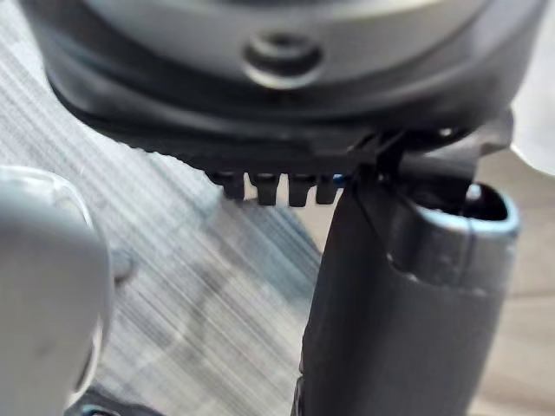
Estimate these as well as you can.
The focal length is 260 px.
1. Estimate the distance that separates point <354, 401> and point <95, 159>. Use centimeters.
~71 centimeters
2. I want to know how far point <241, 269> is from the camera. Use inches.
26 inches, roughly.
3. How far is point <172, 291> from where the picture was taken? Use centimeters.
It's about 61 centimeters away.
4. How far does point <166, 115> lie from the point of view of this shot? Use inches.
Approximately 2 inches.
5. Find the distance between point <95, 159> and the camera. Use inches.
About 23 inches from the camera.
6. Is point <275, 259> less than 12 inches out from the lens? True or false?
False.
